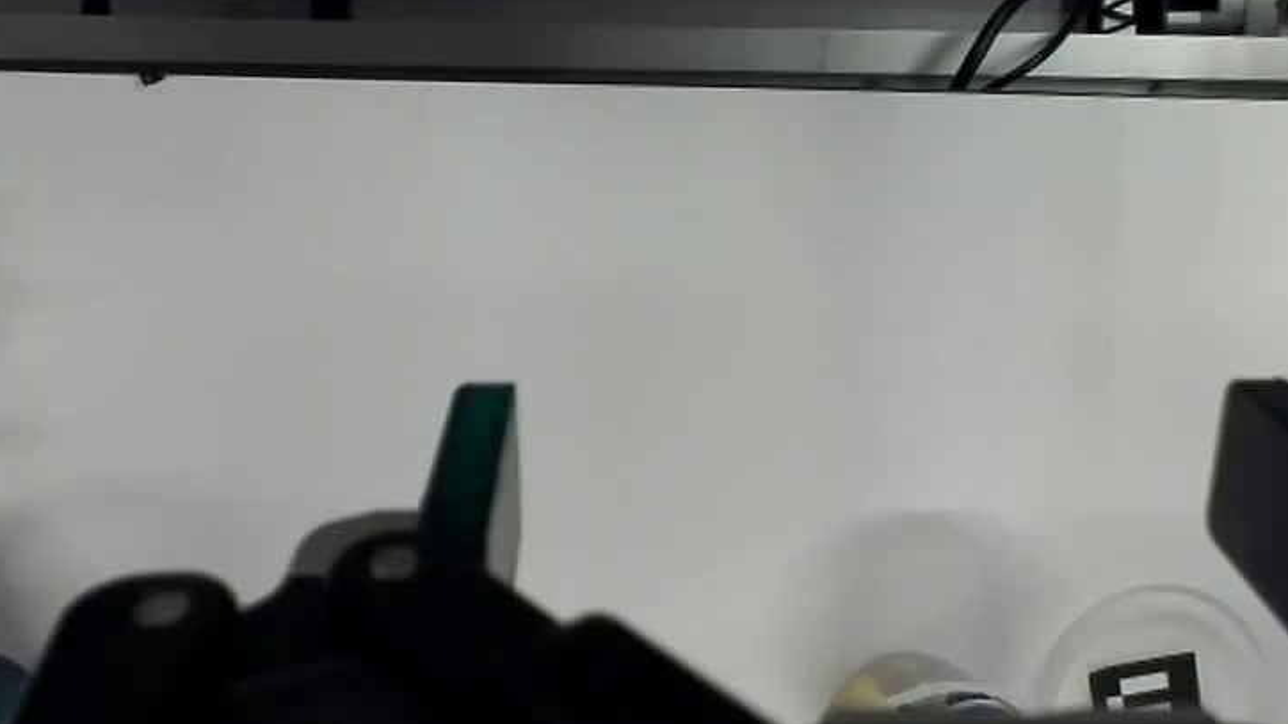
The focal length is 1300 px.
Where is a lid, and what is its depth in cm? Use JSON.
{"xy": [1146, 667], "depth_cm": 64.2}
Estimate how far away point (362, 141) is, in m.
0.601
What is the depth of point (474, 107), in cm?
60.3
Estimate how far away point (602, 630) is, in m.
0.099
